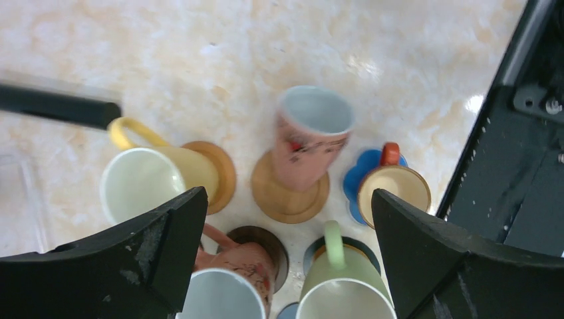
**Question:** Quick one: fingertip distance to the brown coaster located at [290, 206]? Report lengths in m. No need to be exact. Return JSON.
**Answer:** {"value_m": 0.18}

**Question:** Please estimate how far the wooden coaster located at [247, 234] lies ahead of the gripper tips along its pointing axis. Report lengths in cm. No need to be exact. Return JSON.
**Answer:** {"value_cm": 7}

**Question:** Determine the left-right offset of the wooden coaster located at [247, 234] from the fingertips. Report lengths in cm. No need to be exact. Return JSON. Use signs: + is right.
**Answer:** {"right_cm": -5}

